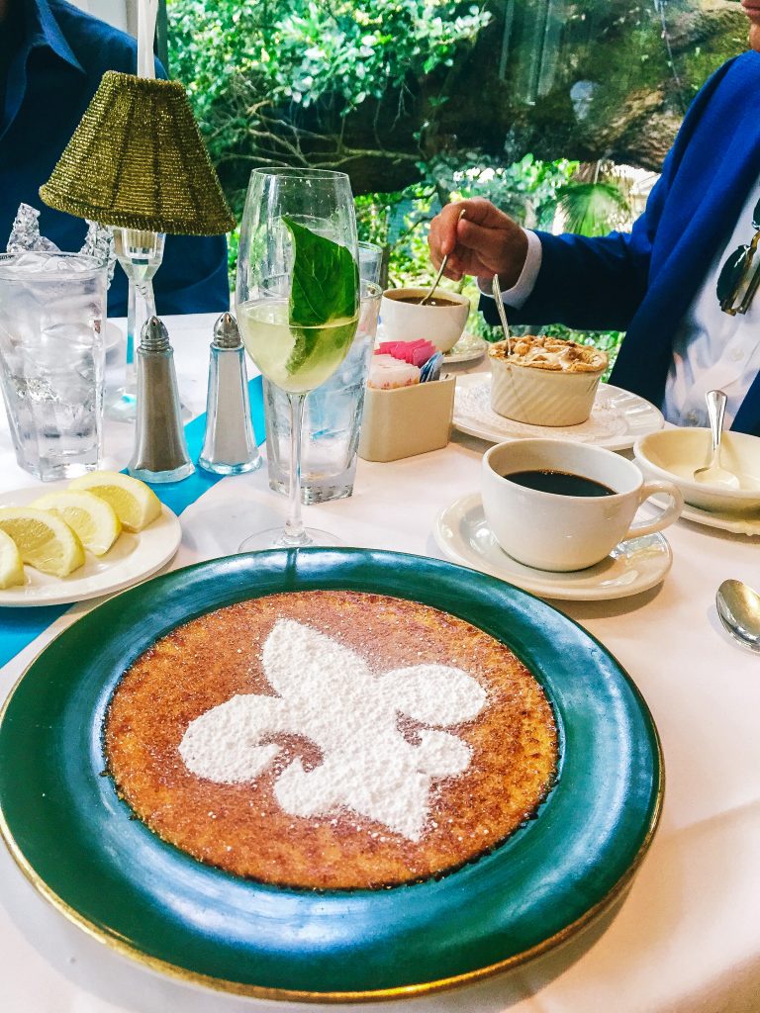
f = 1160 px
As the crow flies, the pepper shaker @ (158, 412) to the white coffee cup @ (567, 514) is 11in.
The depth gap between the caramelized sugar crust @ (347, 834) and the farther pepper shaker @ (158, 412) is 11in.
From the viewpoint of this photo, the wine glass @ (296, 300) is 25in away.
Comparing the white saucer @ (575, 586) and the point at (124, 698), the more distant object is the white saucer @ (575, 586).
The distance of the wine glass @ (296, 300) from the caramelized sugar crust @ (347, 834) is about 11in.
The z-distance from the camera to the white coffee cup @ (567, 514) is 25in.
